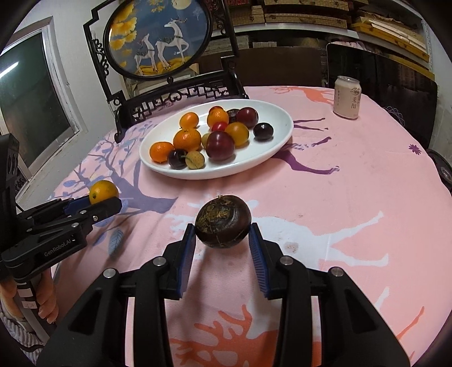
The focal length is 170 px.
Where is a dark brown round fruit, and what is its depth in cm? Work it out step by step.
Position in the image: (223, 222)
Edges: (197, 236), (248, 209)
Size in the image = sqrt((248 - 197)**2 + (236 - 209)**2) = 58 px
Real size ~ 4.0 cm
Depth = focal length * real size / size in the image = 170 * 4.0 / 58 = 11.7 cm
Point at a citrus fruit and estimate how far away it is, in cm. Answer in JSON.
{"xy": [103, 191], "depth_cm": 15.1}
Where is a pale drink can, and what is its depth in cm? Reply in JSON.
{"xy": [347, 97], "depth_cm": 26.0}
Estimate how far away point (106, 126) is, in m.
1.119
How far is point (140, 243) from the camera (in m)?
0.172
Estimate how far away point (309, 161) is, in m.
0.215
